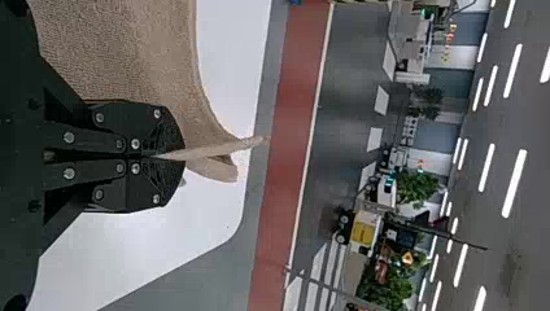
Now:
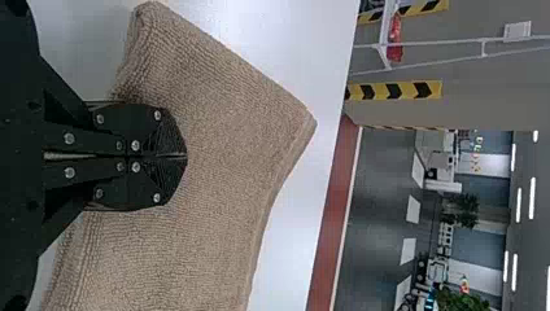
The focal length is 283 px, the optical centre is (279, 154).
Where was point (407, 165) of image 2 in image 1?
[379, 56]
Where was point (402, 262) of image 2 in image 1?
[369, 149]
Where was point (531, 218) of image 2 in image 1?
[485, 105]
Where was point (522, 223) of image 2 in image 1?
[477, 111]
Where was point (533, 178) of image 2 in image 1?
[496, 66]
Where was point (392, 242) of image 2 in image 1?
[360, 132]
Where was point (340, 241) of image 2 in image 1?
[311, 124]
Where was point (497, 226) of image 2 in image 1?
[456, 116]
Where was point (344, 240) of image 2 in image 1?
[314, 124]
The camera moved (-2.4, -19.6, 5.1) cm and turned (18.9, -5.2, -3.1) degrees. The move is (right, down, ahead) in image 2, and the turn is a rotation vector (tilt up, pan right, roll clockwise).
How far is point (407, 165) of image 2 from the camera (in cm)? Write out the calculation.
Match in image 1: (379, 56)
Lens distortion: small
Without the rotation = (379, 56) rotated by (-18.9, 5.2, 3.1) degrees = (405, 157)
Shift in y = 157 - 165 = -8 px, too small to triangulate
Depth by eye: about 566.6 cm
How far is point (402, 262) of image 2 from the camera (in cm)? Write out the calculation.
Match in image 1: (369, 149)
Lens distortion: small
Without the rotation = (369, 149) rotated by (-18.9, 5.2, 3.1) degrees = (402, 253)
Shift in y = 253 - 262 = -9 px, too small to triangulate
Depth by eye: about 597.1 cm
